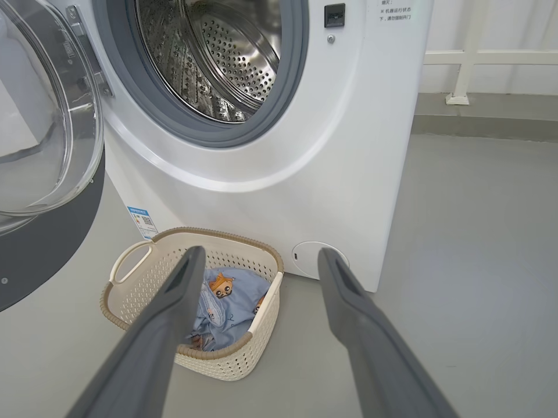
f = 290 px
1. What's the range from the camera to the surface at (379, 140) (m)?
0.358 m
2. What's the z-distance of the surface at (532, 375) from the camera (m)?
0.432 m
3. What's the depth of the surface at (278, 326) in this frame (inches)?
20.6 in
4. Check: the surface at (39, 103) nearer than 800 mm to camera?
yep
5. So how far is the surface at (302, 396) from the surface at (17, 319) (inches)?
25.5 in
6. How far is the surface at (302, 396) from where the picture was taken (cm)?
43.2 cm
